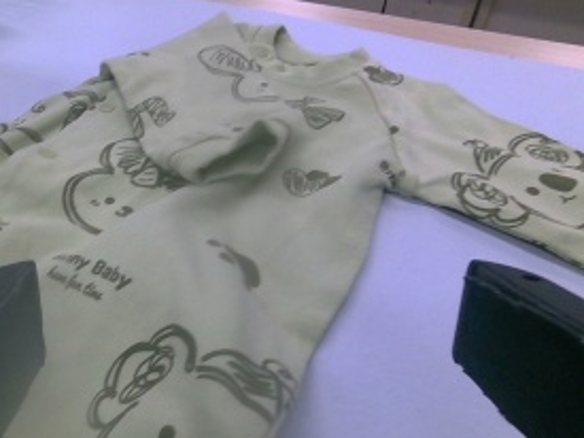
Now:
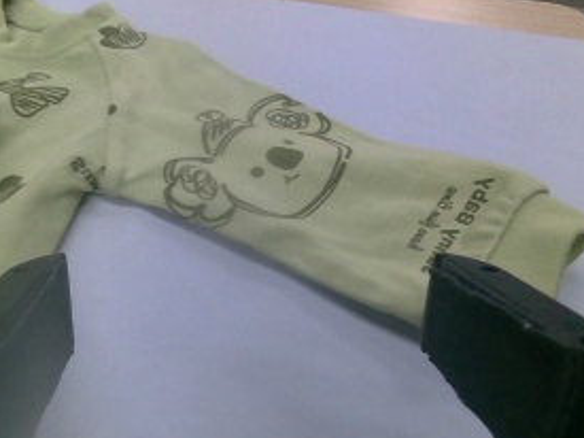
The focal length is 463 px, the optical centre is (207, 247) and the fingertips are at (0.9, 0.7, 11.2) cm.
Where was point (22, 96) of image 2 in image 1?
[311, 113]
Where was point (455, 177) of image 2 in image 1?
out of view
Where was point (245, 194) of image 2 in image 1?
[531, 205]
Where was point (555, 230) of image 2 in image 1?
out of view
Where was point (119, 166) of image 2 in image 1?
[414, 172]
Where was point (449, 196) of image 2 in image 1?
out of view
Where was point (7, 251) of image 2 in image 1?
[344, 222]
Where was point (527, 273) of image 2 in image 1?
out of view
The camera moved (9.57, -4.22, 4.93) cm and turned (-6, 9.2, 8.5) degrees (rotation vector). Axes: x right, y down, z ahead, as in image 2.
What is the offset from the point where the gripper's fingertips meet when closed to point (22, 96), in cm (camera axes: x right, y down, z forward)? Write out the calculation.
Same point in image 1: (311, 113)
Lens distortion: small
Corrected for the turn = (311, 113) rotated by (6, -9.2, -8.5) degrees = (213, 53)
Parallax in x = 213 − 22 = 191 px
Pixels from centre = 213 − 207 = 6 px
Depth = (focal length × move right − pixels from centre × move ahead) ÷ parallax = (463 × 9.57 − 6 × 4.93) ÷ 191 = (4430.91 − 29.58) ÷ 191 = 4401.33 ÷ 191 = 23.0 cm
Right of the camera = (x − centre x) × depth ÷ focal length = (22 − 207) × 23.0 ÷ 463 = -9.2 cm
Down from the camera = (y − centre y) × depth ÷ focal length = (96 − 247) × 23.0 ÷ 463 = -7.5 cm
From the fingertips = (right, down, depth) − fingertips = (-9.2, -7.5, 23.0) − (0.9, 0.7, 11.2) = (-10.1, -8.2, 11.8) cm
Between the fingers? no
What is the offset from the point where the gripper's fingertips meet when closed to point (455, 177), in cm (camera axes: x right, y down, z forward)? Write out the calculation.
Same point in image 1: out of view, so can't triangulate
Estimated depth ≈ 18.2 cm
Right of the camera = (x − centre x) × depth ÷ focal length = (455 − 207) × 18.2 ÷ 463 = 9.7 cm
Down from the camera = (y − centre y) × depth ÷ focal length = (177 − 247) × 18.2 ÷ 463 = -2.8 cm
From the fingertips = (right, down, depth) − fingertips = (9.7, -2.8, 18.2) − (0.9, 0.7, 11.2) = (8.8, -3.5, 7.0) cm
Between the fingers? no
